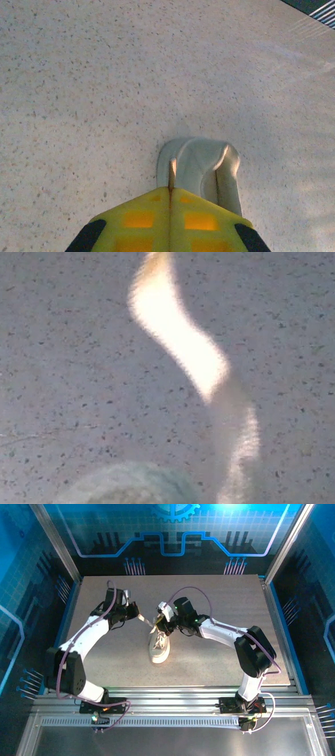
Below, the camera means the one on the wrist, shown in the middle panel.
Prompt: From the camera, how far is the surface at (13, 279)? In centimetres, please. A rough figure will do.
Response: Around 42 centimetres.

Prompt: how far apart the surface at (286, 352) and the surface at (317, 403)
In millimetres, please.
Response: My estimate is 43 millimetres.

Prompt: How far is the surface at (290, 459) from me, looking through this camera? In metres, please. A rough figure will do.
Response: I'd say 0.25 metres.

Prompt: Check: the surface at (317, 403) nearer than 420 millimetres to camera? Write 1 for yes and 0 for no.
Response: 1

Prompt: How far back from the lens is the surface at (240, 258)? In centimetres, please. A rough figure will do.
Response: 36 centimetres.

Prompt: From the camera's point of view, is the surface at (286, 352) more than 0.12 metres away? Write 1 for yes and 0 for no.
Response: 1

